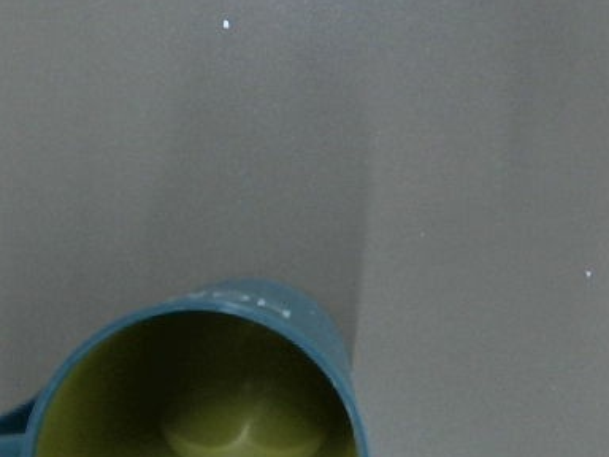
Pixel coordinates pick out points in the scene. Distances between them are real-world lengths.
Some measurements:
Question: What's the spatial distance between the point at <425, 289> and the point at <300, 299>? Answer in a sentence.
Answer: The segment joining the point at <425, 289> and the point at <300, 299> has a length of 4.7 cm.

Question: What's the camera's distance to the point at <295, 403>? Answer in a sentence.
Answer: In this image, the depth of the point at <295, 403> is roughly 27.1 cm.

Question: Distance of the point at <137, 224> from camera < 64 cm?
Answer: Yes.

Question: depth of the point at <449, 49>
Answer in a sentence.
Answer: Seen from the camera, the point at <449, 49> lies at a depth of 26.7 cm.

